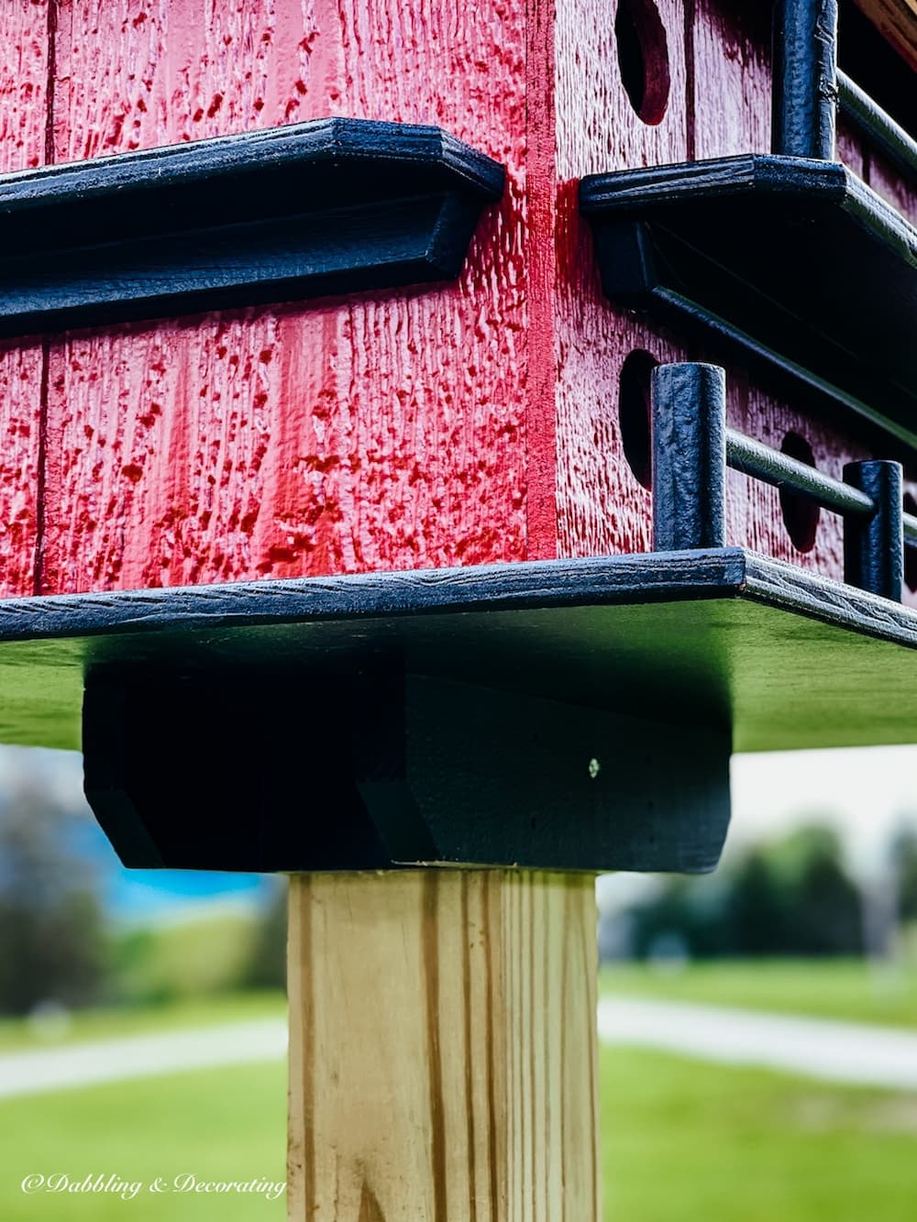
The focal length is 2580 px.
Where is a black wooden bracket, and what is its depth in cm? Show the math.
Pixel: (392, 778)
Edge pixels: (88, 759), (724, 793)
Size in pixels = √((724 - 88)² + (793 - 759)²) = 637 px
Physical size ≈ 25.8 cm
Depth = focal length × physical size / size in pixels = 2580 × 25.8 / 637 = 104.5 cm
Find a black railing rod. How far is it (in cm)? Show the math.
Pixel: (794, 476)
Edge pixels: (726, 445), (873, 512)
Size in pixels = √((873 - 726)² + (512 - 445)²) = 162 px
Physical size ≈ 5.9 cm
Depth = focal length × physical size / size in pixels = 2580 × 5.9 / 162 = 94.0 cm
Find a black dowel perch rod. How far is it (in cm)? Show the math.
Pixel: (689, 456)
Edge pixels: (689, 366), (689, 546)
Size in pixels = 546 - 366 = 180 px
Physical size ≈ 6.1 cm
Depth = focal length × physical size / size in pixels = 2580 × 6.1 / 180 = 87.4 cm
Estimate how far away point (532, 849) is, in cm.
105.8
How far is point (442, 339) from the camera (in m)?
0.96
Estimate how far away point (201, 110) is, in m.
1.03
